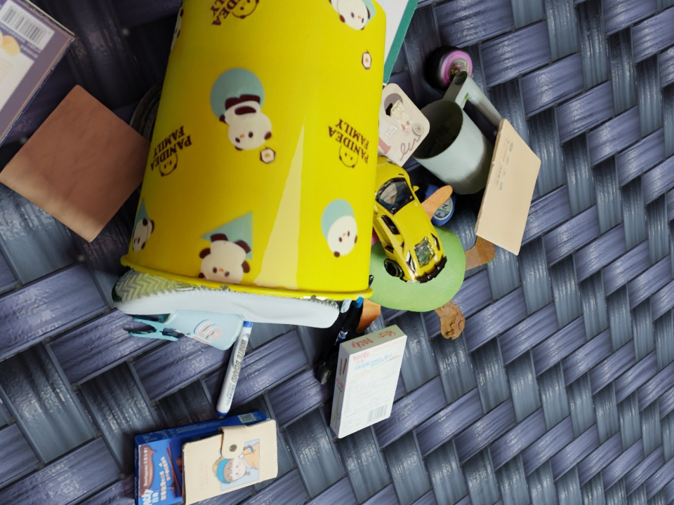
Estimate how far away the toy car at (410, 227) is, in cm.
72.6
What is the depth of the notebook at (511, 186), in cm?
87.3
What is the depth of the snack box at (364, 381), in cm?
83.9
